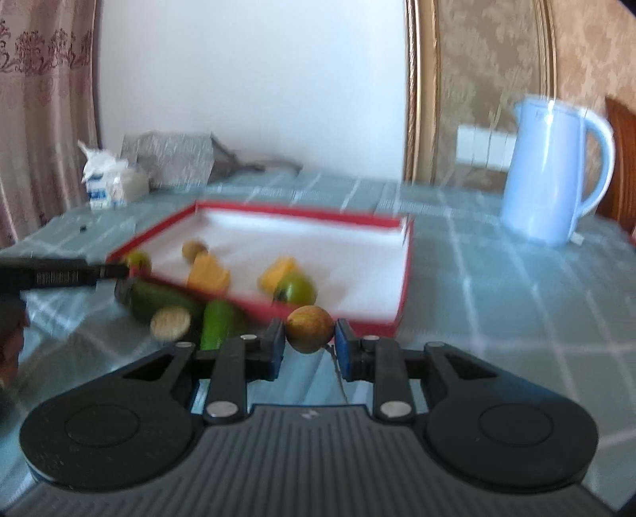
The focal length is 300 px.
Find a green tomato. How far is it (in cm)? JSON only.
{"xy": [297, 289], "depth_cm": 23.9}
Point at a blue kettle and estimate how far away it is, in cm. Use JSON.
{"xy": [544, 203], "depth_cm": 35.7}
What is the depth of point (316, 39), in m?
0.67
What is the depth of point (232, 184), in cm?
62.4
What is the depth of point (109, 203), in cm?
54.3
